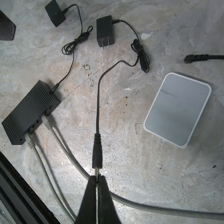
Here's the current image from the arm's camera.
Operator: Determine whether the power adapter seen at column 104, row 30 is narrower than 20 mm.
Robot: No
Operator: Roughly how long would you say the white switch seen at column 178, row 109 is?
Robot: About 105 mm
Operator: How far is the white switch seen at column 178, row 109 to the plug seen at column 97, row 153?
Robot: About 170 mm
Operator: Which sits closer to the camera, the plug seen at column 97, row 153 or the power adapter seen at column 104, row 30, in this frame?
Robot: The plug
